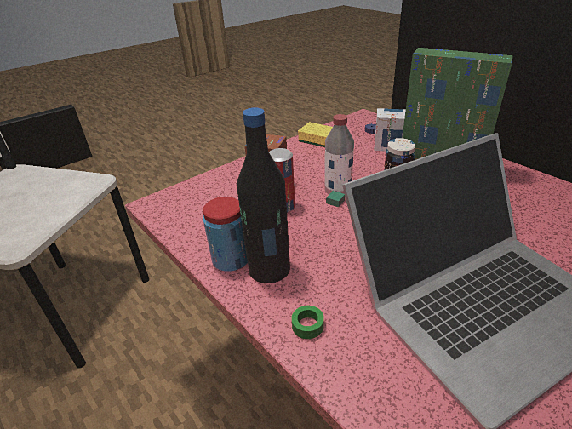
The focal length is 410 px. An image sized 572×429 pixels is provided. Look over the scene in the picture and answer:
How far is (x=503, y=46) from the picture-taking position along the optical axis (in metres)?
1.083

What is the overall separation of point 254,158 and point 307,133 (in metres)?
0.565

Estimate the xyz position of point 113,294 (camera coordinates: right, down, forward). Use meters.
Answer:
(-0.645, 0.299, 1.580)

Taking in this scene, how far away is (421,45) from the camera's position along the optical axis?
1.273m

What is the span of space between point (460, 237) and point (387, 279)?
6.55 inches

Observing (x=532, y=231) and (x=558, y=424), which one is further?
(x=532, y=231)

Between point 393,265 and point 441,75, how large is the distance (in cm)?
46.2

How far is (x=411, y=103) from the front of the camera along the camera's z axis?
921mm

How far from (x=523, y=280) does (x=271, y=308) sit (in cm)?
42.9

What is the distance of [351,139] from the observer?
867mm

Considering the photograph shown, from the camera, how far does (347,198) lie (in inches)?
24.31

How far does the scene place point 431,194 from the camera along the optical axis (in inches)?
26.61

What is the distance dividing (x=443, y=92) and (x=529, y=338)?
1.760 ft

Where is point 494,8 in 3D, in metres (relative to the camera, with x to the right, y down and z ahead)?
(0.557, -0.552, 1.063)

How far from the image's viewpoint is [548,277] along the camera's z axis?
0.677 meters

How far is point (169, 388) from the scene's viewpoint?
124.8cm

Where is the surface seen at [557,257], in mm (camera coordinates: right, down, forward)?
(506, 80, 732)

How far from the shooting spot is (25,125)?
221.7 cm

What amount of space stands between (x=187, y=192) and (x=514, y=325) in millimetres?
723
